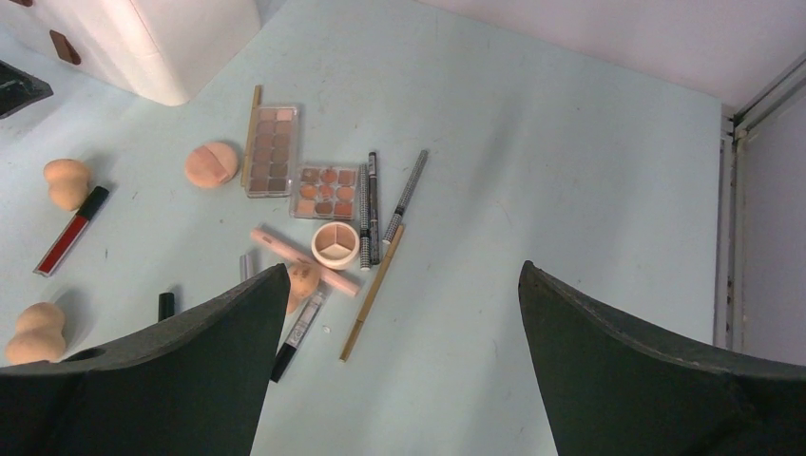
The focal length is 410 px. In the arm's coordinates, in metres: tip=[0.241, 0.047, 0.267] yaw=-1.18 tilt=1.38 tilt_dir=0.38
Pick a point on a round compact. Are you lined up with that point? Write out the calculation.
Round compact: at (334, 244)
Where the gripper would land if it went straight down: (387, 378)
Error right in the image ≈ -0.057 m
Error up in the image ≈ 0.129 m
Image right, in the arm's axes = (cos(yaw), sin(yaw)) = (cos(-1.18), sin(-1.18)) = (0.381, -0.925)
Image up, in the arm's axes = (-sin(yaw), cos(yaw)) = (0.925, 0.381)
Move = error right × image right + error up × image up = -0.057 × (0.381, -0.925) + 0.129 × (0.925, 0.381) = (0.098, 0.102) m
New position = tip + move = (0.241, 0.047) + (0.098, 0.102) = (0.339, 0.149) m
Distance to move = √(0.098² + 0.102²) = 0.141 m
Lined up (within 0.02 m)? 0.141 ≥ 0.02, so no
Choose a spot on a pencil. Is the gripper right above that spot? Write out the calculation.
Pencil: at (398, 235)
Where the gripper would land if it went straight down: (387, 378)
Error right in the image ≈ 0.009 m
Error up in the image ≈ 0.145 m
Image right, in the arm's axes = (cos(yaw), sin(yaw)) = (cos(-1.18), sin(-1.18)) = (0.381, -0.925)
Image up, in the arm's axes = (-sin(yaw), cos(yaw)) = (0.925, 0.381)
Move = error right × image right + error up × image up = 0.009 × (0.381, -0.925) + 0.145 × (0.925, 0.381) = (0.138, 0.047) m
New position = tip + move = (0.241, 0.047) + (0.138, 0.047) = (0.379, 0.094) m
Distance to move = √(0.138² + 0.047²) = 0.146 m
Lined up (within 0.02 m)? 0.146 ≥ 0.02, so no
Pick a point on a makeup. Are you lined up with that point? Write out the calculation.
Makeup: at (46, 268)
Where the gripper would land if it went straight down: (387, 378)
Error right in the image ≈ -0.338 m
Error up in the image ≈ 0.098 m
Image right, in the arm's axes = (cos(yaw), sin(yaw)) = (cos(-1.18), sin(-1.18)) = (0.381, -0.925)
Image up, in the arm's axes = (-sin(yaw), cos(yaw)) = (0.925, 0.381)
Move = error right × image right + error up × image up = -0.338 × (0.381, -0.925) + 0.098 × (0.925, 0.381) = (-0.038, 0.350) m
New position = tip + move = (0.241, 0.047) + (-0.038, 0.350) = (0.203, 0.397) m
Distance to move = √((-0.038)² + 0.350²) = 0.352 m
Lined up (within 0.02 m)? 0.352 ≥ 0.02, so no
